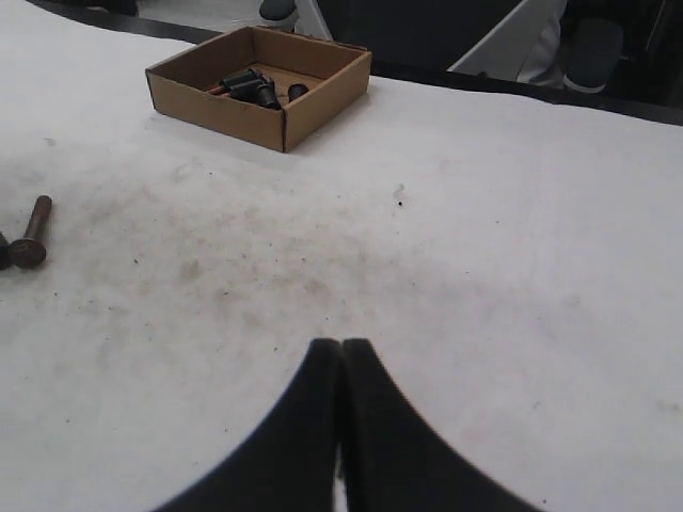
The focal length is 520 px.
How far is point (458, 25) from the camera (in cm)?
76.7
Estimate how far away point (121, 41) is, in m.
0.64
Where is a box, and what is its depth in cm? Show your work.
Pixel: (320, 101)
Edges: (155, 64), (349, 106)
Apparent size = sqrt((349 - 155)^2 + (106 - 64)^2) = 198 px
True size ≈ 18.3 cm
Distance from the camera = focal length * true size / apparent size = 520 * 18.3 / 198 = 48.1 cm
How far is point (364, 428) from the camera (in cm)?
8.0
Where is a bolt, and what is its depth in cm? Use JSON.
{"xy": [32, 230], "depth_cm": 34.1}
